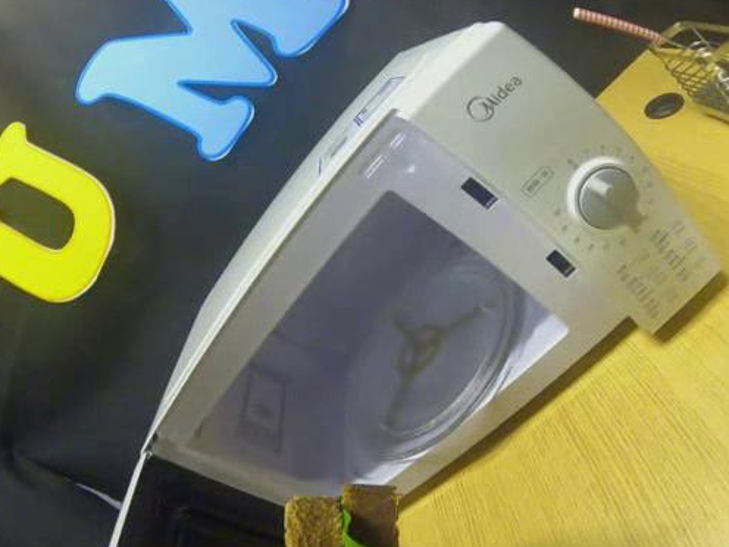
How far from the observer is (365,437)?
41.1cm

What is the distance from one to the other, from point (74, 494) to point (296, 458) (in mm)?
874

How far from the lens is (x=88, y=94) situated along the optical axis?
0.619m

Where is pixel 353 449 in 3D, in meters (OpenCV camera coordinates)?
(-0.010, 0.183, 0.413)

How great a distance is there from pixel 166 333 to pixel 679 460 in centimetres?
77.8

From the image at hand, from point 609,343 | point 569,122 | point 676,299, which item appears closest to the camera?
point 569,122

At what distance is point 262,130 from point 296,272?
1.551 ft

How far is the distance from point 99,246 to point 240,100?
352mm

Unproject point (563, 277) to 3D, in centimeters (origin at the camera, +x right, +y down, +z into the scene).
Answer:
(12.5, -0.3, 28.7)

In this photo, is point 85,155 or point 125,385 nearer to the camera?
point 85,155

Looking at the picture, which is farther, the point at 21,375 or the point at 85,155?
the point at 21,375

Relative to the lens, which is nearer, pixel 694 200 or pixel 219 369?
pixel 219 369

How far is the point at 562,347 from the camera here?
1.031ft

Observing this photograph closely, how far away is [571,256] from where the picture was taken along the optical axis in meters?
0.275

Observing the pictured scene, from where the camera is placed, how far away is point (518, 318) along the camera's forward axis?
1.159 feet

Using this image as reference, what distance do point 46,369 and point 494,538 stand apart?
0.902m

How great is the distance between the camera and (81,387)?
819 mm

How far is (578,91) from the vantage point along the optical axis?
209mm

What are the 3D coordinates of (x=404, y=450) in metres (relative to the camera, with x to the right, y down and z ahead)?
(0.034, 0.162, 0.361)

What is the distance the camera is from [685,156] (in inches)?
15.15

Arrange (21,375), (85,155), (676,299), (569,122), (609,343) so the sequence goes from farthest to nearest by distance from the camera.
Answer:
(21,375), (85,155), (609,343), (676,299), (569,122)

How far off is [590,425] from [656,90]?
485mm

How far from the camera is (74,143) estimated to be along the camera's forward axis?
64.9 centimetres
